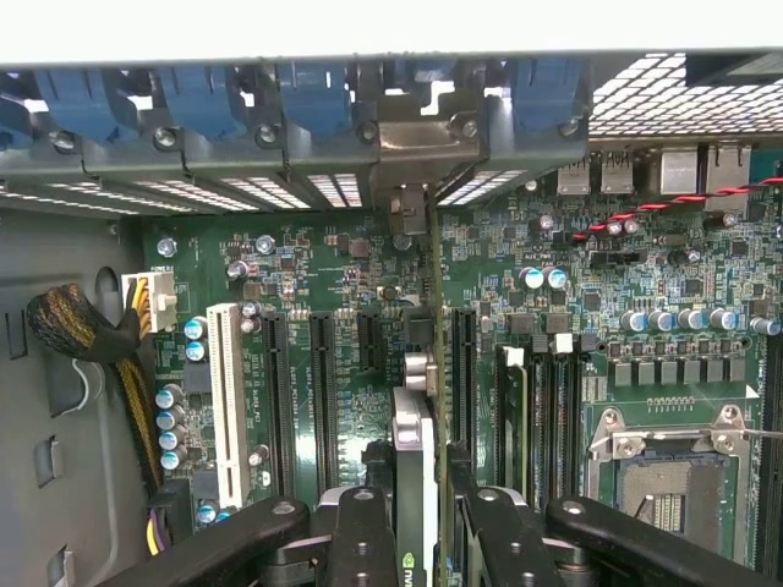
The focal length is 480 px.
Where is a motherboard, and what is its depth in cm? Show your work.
Position in the image: (602, 324)
Opposite edges: (154, 339), (766, 377)
Span in the image = √((766 - 154)² + (377 - 339)²) = 613 px
True span ≈ 27.7 cm
Distance = focal length × true span / span in the image = 480 × 27.7 / 613 = 21.7 cm
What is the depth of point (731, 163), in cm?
18.0
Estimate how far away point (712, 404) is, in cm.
21.9
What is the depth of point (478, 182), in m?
0.13
